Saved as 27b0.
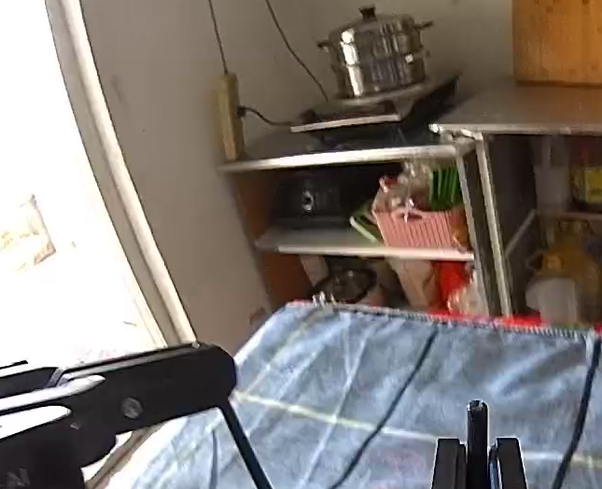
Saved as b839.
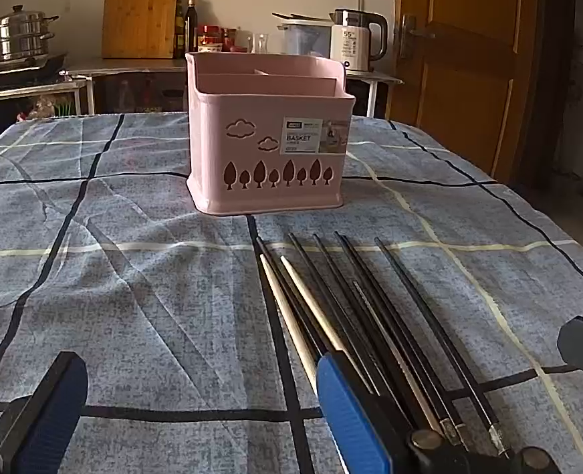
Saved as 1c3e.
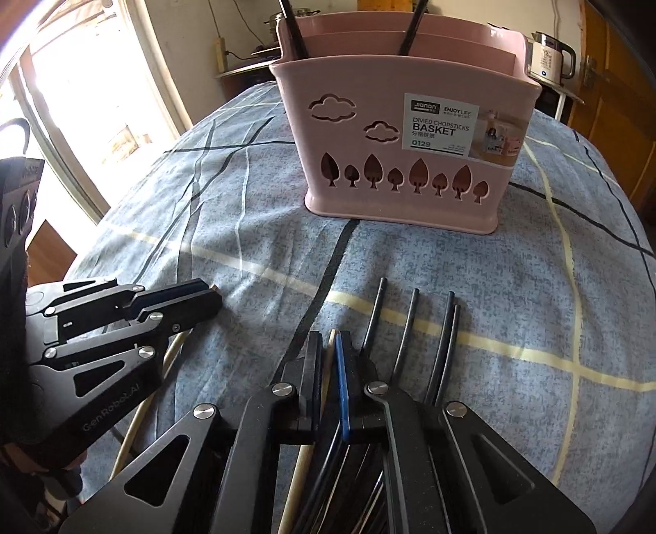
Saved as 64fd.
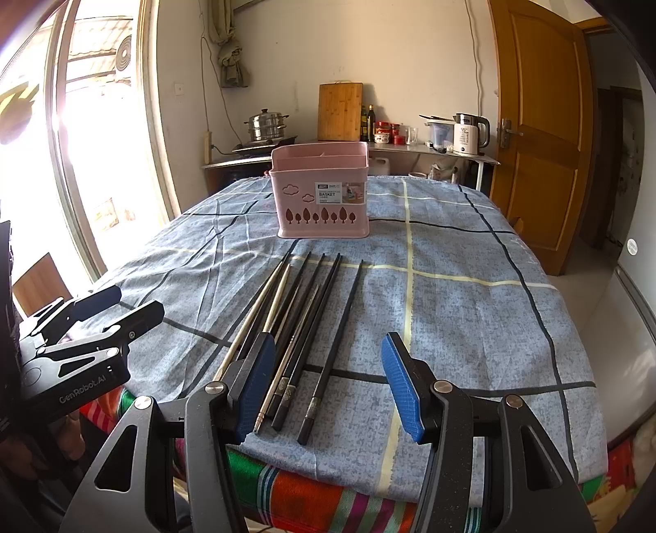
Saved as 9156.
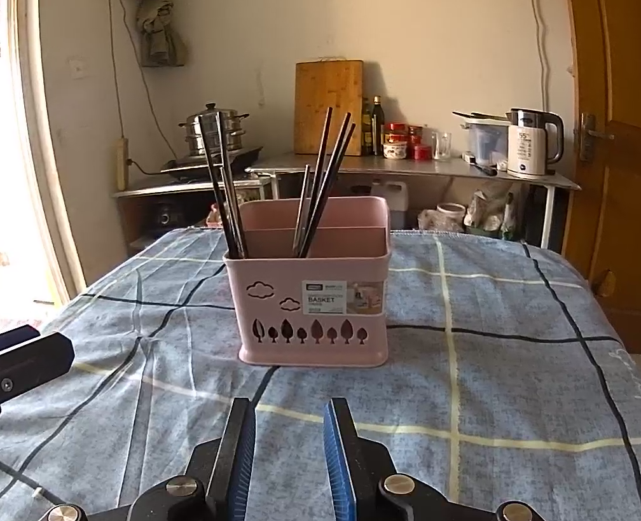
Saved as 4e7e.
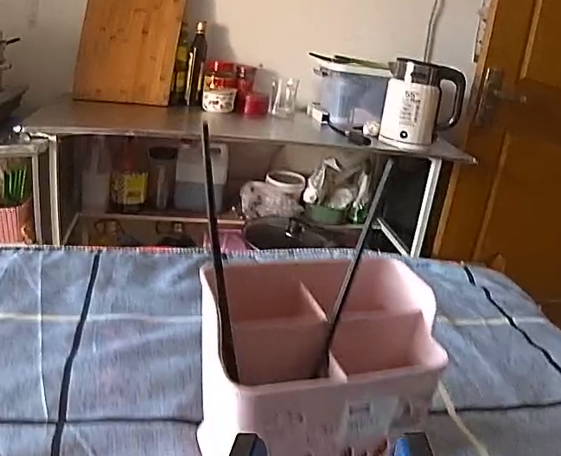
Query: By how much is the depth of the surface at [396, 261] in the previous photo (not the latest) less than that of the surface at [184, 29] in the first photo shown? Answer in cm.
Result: 86 cm
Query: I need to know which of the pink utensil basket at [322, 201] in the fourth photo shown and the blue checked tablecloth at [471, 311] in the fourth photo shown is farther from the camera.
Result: the pink utensil basket
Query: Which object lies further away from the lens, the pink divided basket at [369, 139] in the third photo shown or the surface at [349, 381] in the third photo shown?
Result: the pink divided basket at [369, 139] in the third photo shown
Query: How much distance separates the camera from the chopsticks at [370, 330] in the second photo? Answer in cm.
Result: approx. 25 cm
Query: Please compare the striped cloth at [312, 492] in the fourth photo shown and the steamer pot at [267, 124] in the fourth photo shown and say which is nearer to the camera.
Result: the striped cloth
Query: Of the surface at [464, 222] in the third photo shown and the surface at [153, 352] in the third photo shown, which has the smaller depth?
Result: the surface at [153, 352] in the third photo shown
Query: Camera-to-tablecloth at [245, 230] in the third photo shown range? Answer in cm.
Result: approx. 18 cm
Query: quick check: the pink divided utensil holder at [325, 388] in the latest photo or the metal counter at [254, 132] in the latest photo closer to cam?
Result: the pink divided utensil holder
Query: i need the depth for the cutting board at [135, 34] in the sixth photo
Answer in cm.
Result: approx. 152 cm
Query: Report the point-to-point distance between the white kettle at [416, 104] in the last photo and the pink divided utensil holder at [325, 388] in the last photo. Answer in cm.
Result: approx. 117 cm
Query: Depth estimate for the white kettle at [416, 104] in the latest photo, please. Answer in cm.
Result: approx. 133 cm
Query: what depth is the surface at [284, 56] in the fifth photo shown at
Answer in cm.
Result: approx. 166 cm
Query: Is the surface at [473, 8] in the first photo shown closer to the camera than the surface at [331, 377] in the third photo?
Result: no
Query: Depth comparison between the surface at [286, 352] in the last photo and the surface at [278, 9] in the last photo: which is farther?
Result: the surface at [278, 9] in the last photo
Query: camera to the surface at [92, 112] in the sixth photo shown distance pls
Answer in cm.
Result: approx. 141 cm
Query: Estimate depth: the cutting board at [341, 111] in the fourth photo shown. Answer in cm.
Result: approx. 146 cm
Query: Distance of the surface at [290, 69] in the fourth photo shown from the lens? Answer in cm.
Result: approx. 138 cm
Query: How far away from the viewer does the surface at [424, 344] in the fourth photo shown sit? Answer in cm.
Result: approx. 21 cm
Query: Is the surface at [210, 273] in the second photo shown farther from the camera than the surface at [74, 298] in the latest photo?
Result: no
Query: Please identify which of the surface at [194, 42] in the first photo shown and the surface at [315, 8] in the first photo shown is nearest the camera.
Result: the surface at [194, 42] in the first photo shown
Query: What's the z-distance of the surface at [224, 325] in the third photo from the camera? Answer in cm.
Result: approx. 14 cm
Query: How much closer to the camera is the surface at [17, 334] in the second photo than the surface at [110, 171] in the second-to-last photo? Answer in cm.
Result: 131 cm
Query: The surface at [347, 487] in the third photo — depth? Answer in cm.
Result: approx. 9 cm
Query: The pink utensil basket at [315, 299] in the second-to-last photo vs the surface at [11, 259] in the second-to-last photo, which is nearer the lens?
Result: the pink utensil basket at [315, 299] in the second-to-last photo
